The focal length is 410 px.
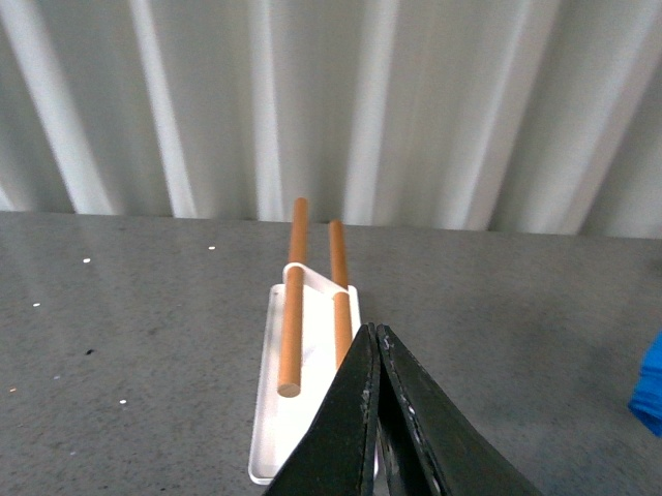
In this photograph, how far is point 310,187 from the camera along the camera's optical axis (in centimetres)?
65.1

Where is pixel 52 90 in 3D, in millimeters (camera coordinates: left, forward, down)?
(367, 539, -216)

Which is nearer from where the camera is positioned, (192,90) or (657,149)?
(192,90)

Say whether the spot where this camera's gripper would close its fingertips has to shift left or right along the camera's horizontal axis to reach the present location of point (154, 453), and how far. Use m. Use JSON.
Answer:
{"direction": "left", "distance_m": 0.158}

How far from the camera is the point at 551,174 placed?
631 mm

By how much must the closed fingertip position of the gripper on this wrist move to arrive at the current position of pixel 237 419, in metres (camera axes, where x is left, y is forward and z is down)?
(0.095, 0.276, 0.130)

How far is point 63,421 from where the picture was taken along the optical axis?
14.46 inches

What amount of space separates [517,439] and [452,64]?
0.459 m

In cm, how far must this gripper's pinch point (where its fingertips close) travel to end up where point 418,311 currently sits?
42.9

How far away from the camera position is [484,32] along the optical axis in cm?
52.0

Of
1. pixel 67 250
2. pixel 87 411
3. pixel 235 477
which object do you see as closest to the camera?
pixel 235 477

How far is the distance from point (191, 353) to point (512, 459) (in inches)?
12.86

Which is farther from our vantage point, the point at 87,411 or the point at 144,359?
the point at 144,359

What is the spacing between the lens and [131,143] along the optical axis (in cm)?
63.3

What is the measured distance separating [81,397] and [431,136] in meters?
0.545

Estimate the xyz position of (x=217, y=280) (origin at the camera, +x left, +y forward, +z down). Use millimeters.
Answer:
(149, 547, 35)

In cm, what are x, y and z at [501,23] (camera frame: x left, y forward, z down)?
(-21.0, 50.5, -28.6)

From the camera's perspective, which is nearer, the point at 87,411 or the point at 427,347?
the point at 87,411

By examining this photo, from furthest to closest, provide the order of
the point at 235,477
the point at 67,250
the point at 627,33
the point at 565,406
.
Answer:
1. the point at 67,250
2. the point at 627,33
3. the point at 565,406
4. the point at 235,477

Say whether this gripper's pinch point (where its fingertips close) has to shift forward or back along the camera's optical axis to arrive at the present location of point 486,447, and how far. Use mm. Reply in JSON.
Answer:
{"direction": "back", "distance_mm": 38}

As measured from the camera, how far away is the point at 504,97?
0.545 m

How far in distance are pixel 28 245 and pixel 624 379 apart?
0.785 metres

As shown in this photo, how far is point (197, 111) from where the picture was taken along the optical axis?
57.2 cm

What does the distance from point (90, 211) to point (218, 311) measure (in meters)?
0.340

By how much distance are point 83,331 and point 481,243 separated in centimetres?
56.8

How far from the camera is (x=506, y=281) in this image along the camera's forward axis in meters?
0.579

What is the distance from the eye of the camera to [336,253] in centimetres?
40.8
